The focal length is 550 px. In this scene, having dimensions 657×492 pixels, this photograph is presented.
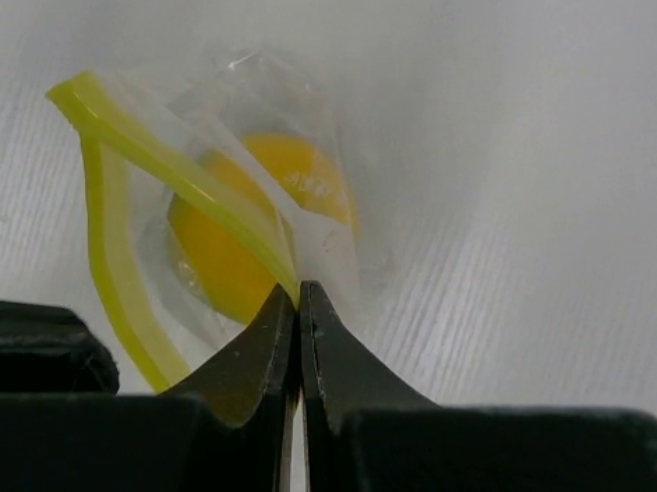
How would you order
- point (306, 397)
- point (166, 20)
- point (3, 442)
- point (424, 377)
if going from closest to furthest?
point (3, 442) < point (306, 397) < point (166, 20) < point (424, 377)

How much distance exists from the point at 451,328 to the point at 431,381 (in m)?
0.026

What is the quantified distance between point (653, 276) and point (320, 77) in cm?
18.2

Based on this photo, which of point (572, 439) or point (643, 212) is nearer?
point (572, 439)

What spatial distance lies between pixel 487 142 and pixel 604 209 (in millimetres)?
64

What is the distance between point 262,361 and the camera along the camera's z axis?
9.0cm

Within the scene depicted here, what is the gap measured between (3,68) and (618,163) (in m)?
0.284

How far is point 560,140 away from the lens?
25.3cm

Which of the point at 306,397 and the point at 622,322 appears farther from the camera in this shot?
the point at 622,322

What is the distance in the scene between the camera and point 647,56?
0.827 feet

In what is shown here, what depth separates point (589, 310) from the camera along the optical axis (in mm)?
260

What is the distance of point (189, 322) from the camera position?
22.7 centimetres

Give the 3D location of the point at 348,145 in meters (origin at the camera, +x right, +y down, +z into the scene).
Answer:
(0.009, -0.046, 0.246)

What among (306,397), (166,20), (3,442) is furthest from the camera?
(166,20)

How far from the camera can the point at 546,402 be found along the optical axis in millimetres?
262

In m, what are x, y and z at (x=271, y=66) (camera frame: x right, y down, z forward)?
(-0.026, -0.081, 0.241)

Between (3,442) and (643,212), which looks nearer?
(3,442)

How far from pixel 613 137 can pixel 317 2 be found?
150mm

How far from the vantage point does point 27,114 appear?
0.777 ft

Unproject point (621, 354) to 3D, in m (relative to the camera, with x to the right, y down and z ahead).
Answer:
(0.138, 0.051, 0.263)

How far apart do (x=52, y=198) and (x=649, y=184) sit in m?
0.275

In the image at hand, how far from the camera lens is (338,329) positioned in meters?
0.107

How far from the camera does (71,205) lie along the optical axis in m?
0.242
